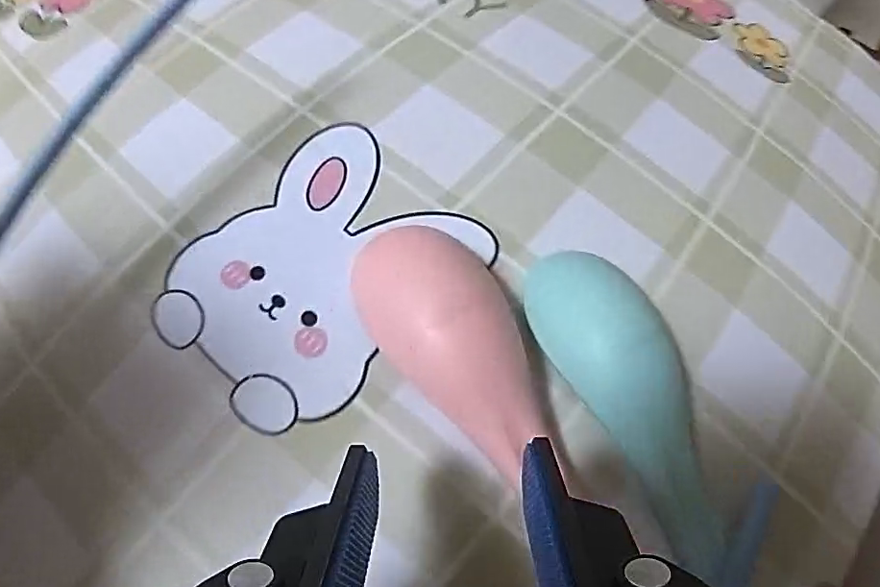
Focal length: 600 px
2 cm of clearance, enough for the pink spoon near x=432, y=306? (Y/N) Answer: N
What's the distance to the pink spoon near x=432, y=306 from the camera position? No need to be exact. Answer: I'd estimate 16 cm.
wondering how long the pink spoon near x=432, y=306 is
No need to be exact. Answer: Roughly 7 cm at its longest.
